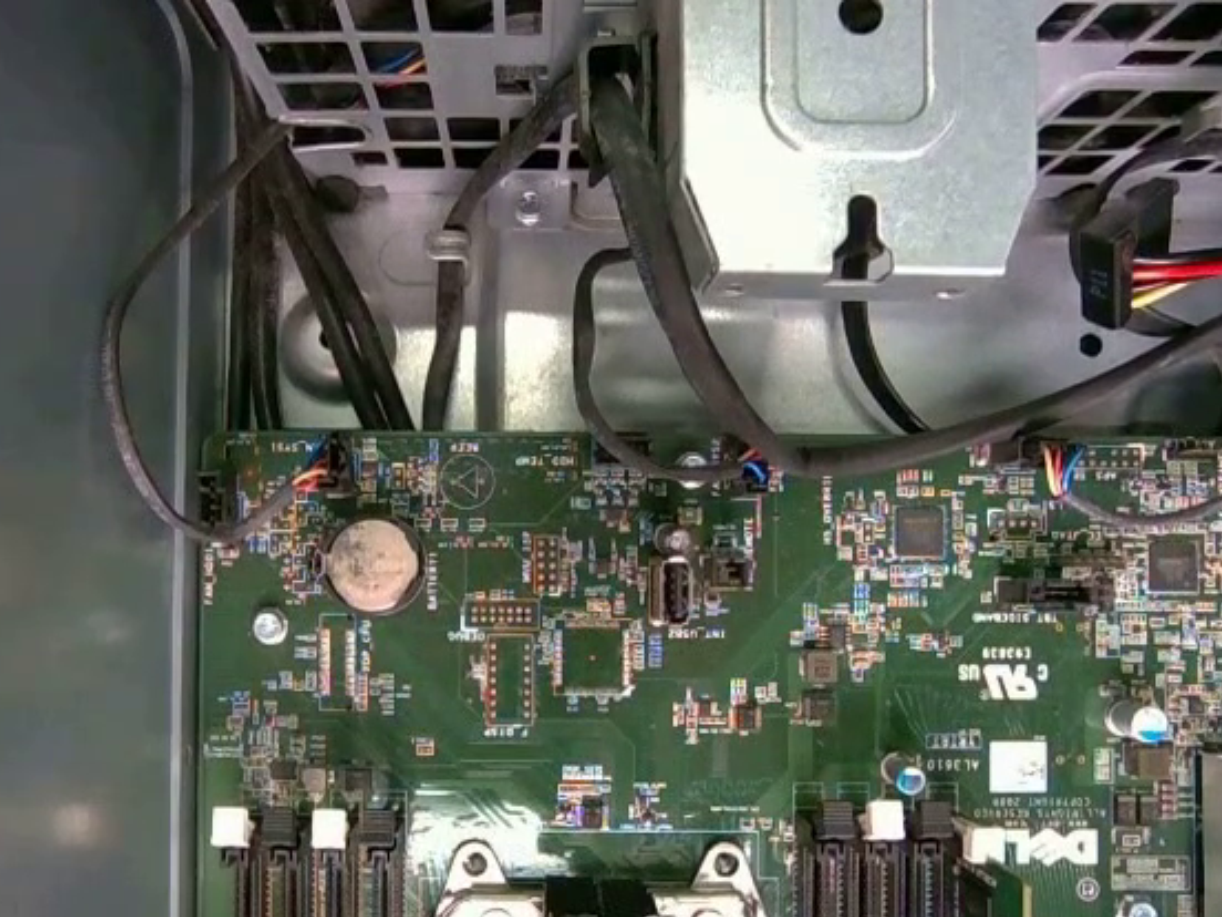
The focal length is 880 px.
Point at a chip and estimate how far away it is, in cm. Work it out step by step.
Position in the image: (1174, 563)
Endpoints: (1174, 537), (1174, 592)
Size in pixels = 592 - 537 = 55 px
True size ~ 1.3 cm
Distance = focal length * true size / size in pixels = 880 * 1.3 / 55 = 20.8 cm
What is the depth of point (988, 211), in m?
0.12
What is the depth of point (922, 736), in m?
0.20
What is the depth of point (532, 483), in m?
0.20
